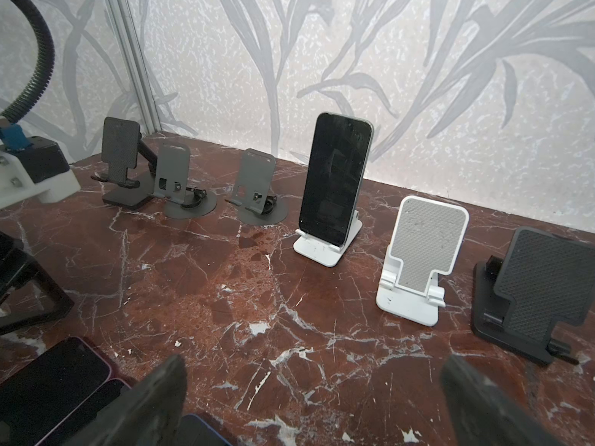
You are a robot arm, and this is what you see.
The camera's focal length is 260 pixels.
**Question:** Suppose you trimmed away the left half of the picture. Would most of the white phone stand near (422, 250) remain?
**Answer:** Yes.

**Question:** The dark phone near (37, 397) lands on which side, right or left, if the image is flipped top-to-bottom?
**Answer:** Left.

